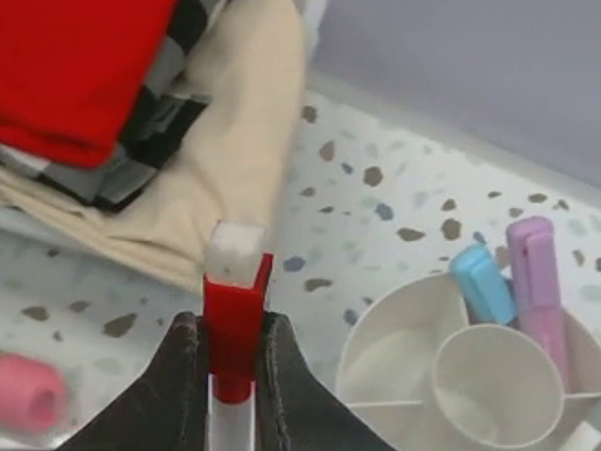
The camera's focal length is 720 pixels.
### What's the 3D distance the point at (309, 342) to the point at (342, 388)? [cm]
11 cm

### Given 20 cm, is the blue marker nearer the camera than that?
no

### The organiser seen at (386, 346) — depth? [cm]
40 cm

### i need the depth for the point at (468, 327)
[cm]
36 cm

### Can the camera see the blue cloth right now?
no

